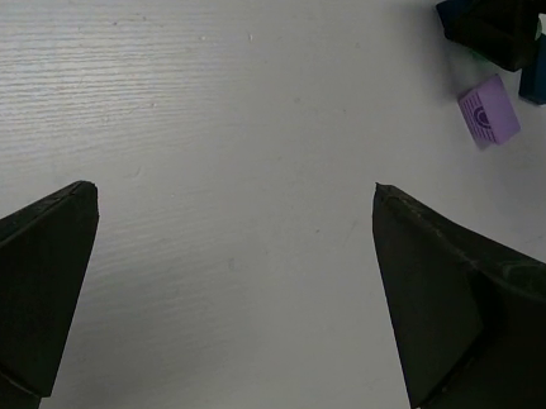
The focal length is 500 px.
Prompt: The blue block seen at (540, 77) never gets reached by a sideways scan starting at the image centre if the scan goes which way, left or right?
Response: Left.

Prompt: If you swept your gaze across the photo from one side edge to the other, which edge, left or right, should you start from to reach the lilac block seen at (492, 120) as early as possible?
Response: Right.

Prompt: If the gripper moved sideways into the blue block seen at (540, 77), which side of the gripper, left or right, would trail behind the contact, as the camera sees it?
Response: Left.

